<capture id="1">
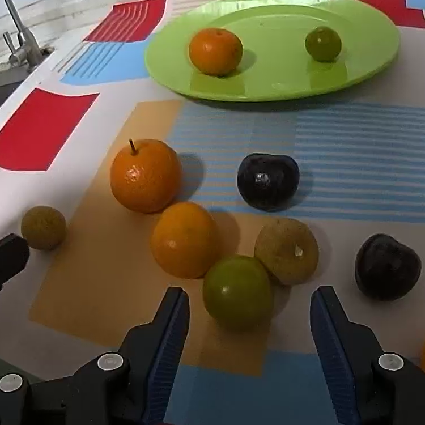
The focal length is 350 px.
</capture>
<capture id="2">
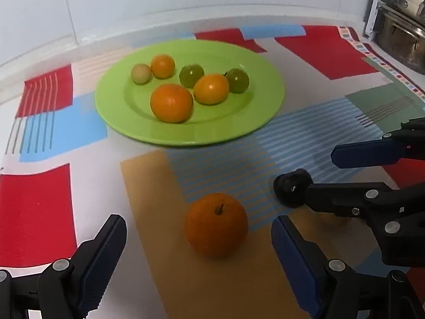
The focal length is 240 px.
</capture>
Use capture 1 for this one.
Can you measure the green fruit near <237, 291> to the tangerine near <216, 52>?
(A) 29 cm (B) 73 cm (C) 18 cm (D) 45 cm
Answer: C
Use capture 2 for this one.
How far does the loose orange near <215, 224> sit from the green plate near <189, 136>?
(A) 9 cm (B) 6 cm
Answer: A
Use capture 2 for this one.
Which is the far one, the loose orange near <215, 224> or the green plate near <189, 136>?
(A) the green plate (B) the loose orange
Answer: A
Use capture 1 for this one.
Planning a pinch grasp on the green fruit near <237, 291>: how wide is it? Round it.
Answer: 3 cm
